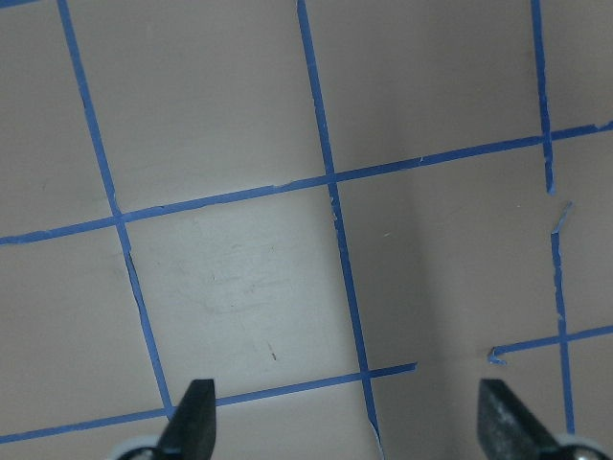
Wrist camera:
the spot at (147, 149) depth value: 48.1 centimetres
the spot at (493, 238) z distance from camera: 50.8 centimetres
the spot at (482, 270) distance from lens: 51.5 centimetres
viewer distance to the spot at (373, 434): 55.1 centimetres
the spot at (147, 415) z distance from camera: 53.9 centimetres
